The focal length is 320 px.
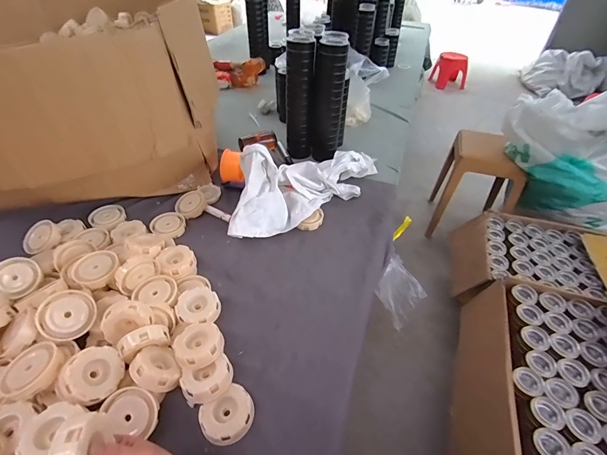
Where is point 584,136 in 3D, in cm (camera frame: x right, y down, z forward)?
(92.1, -29.7, 104.9)

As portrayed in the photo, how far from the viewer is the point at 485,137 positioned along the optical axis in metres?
1.363

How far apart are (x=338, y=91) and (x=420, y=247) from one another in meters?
0.993

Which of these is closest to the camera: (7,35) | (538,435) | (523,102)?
(538,435)

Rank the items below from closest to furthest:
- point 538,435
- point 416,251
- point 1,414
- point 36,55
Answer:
1. point 1,414
2. point 36,55
3. point 538,435
4. point 416,251

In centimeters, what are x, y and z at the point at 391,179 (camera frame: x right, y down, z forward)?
(22.5, -12.3, 81.7)

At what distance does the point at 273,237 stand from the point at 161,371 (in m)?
0.317

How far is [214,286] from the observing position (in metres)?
0.568

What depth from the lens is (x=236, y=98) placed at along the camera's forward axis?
1142 millimetres

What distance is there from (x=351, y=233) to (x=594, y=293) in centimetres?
89.1

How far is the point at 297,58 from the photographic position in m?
0.730

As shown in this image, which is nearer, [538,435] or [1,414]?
[1,414]

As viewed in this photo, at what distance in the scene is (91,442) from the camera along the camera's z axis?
0.887ft

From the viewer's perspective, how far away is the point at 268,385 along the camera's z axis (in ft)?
1.462

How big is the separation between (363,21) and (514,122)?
668 millimetres

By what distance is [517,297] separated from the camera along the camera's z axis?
0.933 m

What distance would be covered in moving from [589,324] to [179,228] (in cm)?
108.2

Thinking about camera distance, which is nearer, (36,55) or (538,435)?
(36,55)

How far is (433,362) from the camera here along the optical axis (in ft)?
3.819

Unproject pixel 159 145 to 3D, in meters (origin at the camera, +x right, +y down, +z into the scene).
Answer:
(-0.284, -0.162, 0.630)

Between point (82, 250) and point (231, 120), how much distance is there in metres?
0.626

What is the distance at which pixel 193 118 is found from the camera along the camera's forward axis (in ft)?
2.223

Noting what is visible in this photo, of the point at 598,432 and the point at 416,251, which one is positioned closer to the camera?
the point at 598,432
